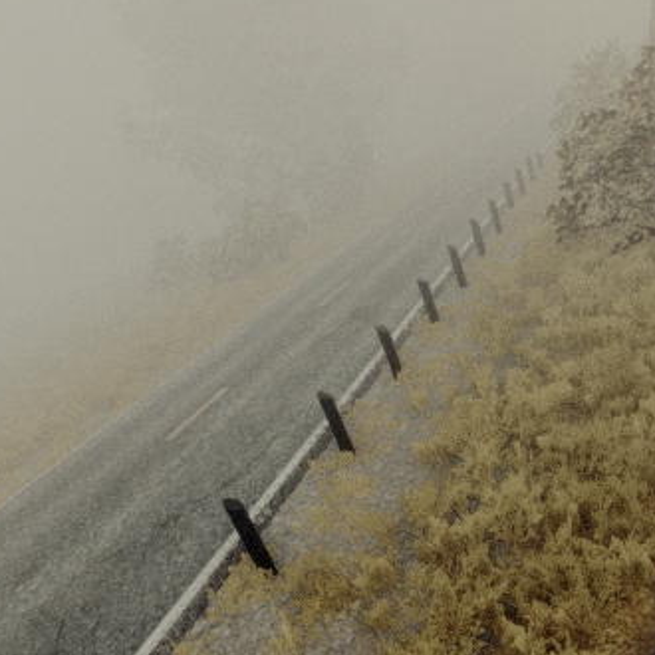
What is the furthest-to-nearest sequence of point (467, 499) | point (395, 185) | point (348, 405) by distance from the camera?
1. point (395, 185)
2. point (348, 405)
3. point (467, 499)

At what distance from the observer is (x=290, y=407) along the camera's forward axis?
1142cm

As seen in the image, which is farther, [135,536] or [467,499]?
[135,536]

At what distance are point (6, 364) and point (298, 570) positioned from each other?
33.8 metres

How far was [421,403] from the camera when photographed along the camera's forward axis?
9.70 m

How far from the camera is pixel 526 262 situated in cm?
1370

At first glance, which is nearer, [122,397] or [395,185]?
[122,397]

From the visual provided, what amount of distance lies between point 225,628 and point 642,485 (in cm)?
436

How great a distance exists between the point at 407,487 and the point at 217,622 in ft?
9.10

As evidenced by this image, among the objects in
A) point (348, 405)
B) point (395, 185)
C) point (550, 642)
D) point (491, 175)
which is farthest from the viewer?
point (395, 185)

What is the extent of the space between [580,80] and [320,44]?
2926cm

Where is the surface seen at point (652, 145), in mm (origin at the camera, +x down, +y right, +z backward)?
(-3183, 5961, -12202)

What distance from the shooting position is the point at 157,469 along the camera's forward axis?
35.6 feet

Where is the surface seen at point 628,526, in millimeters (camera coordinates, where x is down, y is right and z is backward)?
(1850, 2788, -5512)

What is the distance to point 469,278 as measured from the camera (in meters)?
15.9

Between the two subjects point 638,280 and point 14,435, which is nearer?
point 638,280

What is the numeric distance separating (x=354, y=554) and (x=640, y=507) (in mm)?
2934

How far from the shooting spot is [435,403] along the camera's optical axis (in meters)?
9.73

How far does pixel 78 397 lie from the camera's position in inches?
774

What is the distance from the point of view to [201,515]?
28.3ft

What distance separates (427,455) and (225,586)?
3.04m

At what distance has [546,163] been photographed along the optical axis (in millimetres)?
30195
